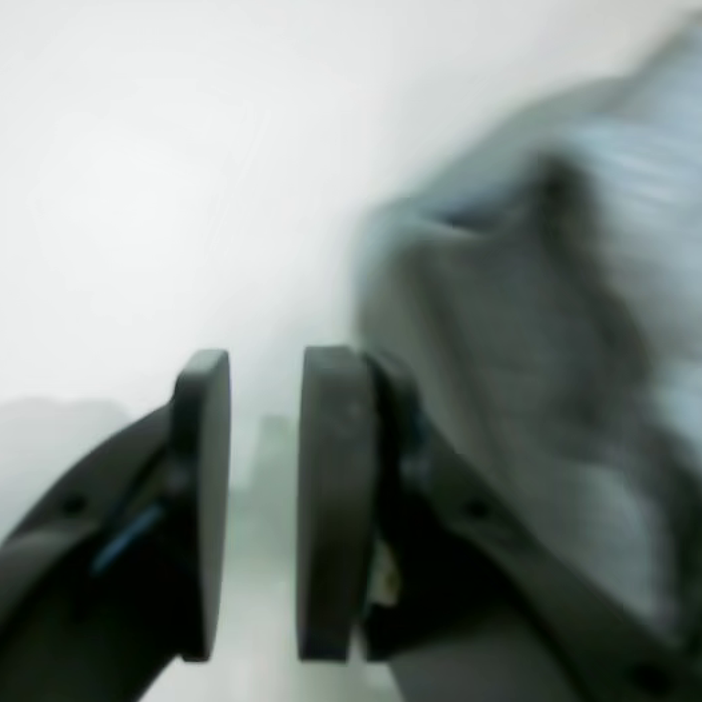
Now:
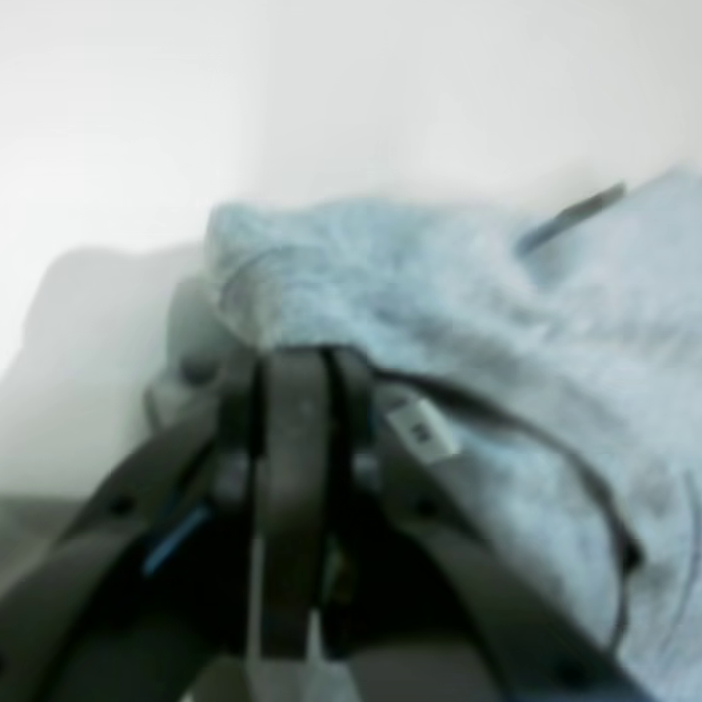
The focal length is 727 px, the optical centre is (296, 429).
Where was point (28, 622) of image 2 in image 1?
on the gripper
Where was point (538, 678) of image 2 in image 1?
on the gripper
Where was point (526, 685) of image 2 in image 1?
on the gripper
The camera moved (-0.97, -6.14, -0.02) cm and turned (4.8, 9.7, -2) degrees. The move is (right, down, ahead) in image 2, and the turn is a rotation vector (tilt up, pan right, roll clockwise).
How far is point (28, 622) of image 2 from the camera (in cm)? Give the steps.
Match in image 1: it moves with the camera, so can't triangulate
Depth by eye ≈ 6.8 cm
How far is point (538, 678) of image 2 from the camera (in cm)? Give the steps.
Match in image 1: it moves with the camera, so can't triangulate
Depth by eye ≈ 6.3 cm
